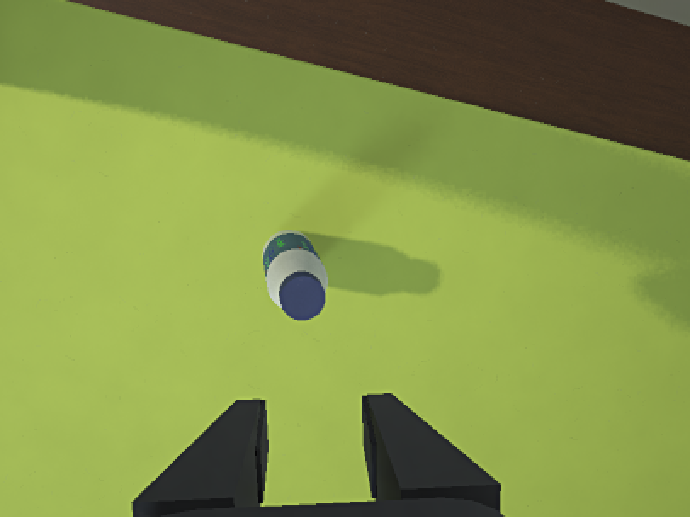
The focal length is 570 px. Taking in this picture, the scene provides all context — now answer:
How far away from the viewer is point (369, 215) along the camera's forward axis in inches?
19.59

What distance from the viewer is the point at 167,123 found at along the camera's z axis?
44.9 centimetres

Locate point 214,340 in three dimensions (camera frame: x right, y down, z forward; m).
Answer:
(-0.114, 0.070, 0.500)

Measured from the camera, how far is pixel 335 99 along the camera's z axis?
46.8 cm

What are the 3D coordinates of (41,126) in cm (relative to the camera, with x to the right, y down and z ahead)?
(-24.0, -10.4, 43.3)

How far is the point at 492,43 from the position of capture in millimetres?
1132

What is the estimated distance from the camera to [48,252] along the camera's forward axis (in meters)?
0.46

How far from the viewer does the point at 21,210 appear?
445 millimetres

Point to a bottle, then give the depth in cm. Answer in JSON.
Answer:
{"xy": [294, 274], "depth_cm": 38.0}

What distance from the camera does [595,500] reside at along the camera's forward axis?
2.003 ft

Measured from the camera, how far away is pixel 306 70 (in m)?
0.46
